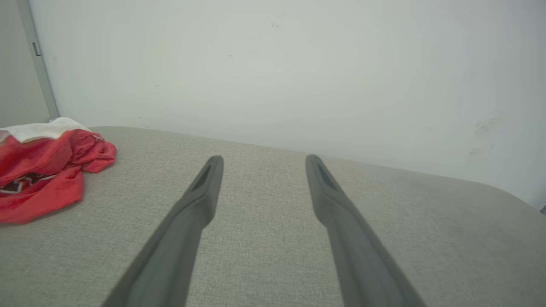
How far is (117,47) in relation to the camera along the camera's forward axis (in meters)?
0.558

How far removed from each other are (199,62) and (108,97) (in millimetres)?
315

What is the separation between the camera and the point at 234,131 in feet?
2.191

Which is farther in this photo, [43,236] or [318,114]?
[318,114]

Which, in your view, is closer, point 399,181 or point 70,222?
point 70,222

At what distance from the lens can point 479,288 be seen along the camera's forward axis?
235mm

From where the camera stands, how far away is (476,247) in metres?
0.292

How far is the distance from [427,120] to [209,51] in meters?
0.685

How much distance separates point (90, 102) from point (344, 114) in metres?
0.786

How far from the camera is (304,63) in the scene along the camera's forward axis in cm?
57.1

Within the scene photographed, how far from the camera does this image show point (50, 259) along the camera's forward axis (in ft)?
0.622

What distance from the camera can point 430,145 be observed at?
2.236 ft

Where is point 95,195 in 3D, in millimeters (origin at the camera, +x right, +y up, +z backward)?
(-229, -64, -266)

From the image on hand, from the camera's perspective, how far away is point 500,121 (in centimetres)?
63.6

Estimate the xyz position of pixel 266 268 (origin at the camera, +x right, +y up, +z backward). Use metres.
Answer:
(-0.005, -0.130, -0.220)

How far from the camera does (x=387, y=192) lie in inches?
15.17

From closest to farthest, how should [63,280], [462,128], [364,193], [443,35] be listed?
[63,280], [364,193], [443,35], [462,128]

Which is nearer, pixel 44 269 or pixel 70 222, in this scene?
pixel 44 269

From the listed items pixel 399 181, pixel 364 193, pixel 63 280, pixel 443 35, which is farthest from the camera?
pixel 443 35

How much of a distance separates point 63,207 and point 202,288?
19.7cm

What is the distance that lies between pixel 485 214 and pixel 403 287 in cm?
50.8

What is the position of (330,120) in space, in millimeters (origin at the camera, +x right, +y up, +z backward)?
(184, 81, -645)

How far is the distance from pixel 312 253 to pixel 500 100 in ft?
2.618
